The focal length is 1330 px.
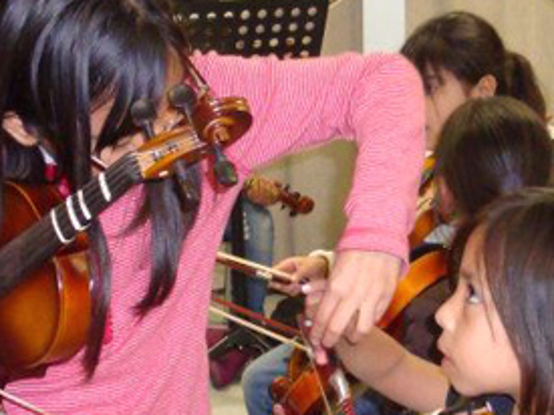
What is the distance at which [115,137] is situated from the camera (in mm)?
1235

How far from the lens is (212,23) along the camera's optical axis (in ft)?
9.48

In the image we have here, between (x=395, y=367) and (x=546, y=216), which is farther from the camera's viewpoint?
(x=395, y=367)

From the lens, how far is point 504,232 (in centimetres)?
121

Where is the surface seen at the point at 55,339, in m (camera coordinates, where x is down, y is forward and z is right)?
(0.12, 1.24, -0.20)

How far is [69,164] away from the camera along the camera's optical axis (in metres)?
1.23

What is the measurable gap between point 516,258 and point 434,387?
39 centimetres

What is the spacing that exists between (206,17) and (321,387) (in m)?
1.42

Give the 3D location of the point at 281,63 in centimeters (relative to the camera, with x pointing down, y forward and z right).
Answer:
(-15, 141, 0)

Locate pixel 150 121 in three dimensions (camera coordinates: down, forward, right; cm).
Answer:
(-8, 119, -11)

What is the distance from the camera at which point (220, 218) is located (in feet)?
4.52

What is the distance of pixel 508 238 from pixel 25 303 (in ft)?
1.46

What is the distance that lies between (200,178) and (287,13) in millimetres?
1743

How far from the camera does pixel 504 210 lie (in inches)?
49.0

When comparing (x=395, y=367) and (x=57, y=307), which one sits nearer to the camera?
(x=57, y=307)

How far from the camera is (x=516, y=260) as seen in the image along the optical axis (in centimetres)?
119

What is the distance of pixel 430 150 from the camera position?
265cm

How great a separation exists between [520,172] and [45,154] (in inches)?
37.5

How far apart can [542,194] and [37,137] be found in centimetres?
47

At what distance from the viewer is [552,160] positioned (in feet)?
6.73
